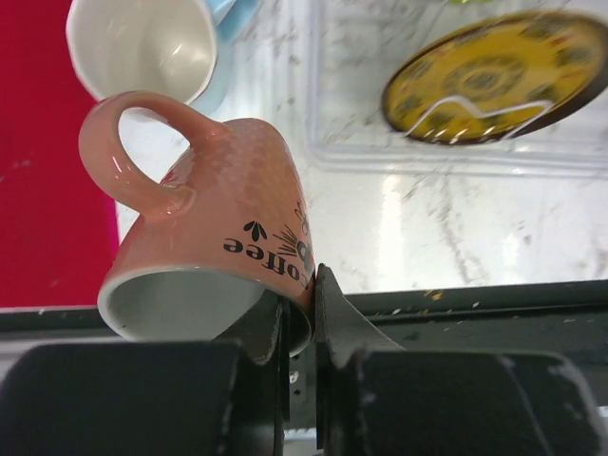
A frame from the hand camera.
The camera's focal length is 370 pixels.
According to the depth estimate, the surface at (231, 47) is 31.3 cm from the camera.
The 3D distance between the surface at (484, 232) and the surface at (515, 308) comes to 9.5 cm.
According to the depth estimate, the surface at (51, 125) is 31.6 cm from the camera.
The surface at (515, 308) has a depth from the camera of 38.8 cm.
